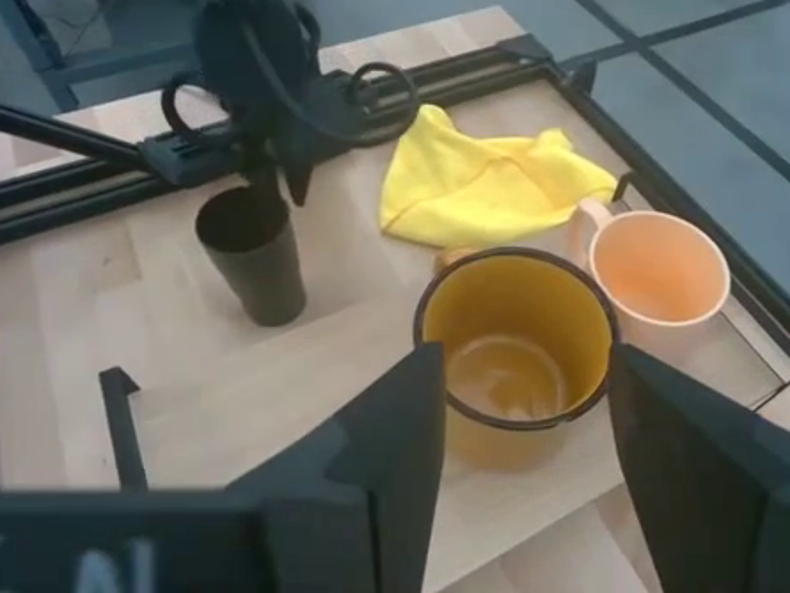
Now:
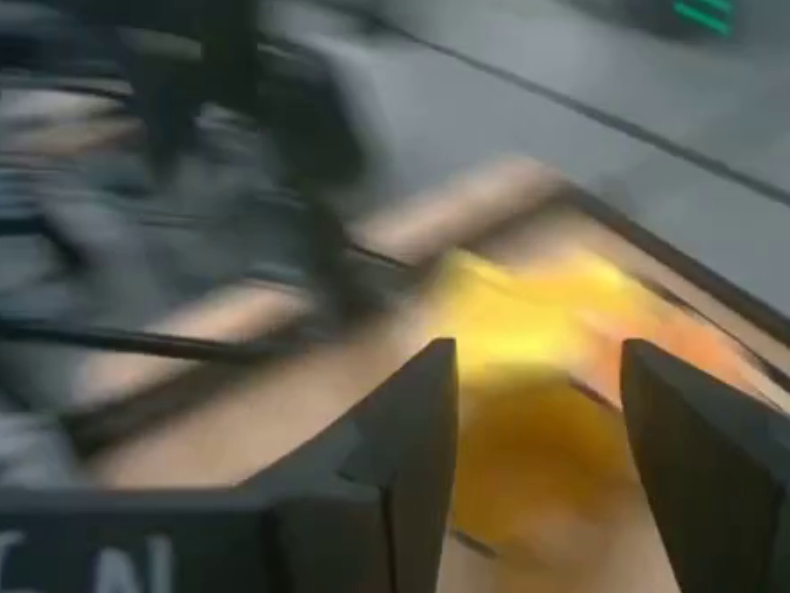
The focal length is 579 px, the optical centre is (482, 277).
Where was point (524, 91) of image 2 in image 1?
out of view
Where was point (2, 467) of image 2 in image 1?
out of view
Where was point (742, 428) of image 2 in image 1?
on the gripper
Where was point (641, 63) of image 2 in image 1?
out of view
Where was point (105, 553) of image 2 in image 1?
on the gripper
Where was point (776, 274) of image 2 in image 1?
[700, 181]
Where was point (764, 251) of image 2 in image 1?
[695, 157]
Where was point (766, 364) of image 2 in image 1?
hidden
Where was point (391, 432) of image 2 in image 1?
on the gripper
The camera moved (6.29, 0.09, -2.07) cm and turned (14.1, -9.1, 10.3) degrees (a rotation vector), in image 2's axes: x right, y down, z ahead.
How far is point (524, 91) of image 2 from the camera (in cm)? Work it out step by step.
In image 1: out of view, so can't triangulate
Estimated depth ≈ 362.8 cm
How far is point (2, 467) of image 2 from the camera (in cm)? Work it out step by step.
In image 1: out of view, so can't triangulate
Estimated depth ≈ 62.2 cm
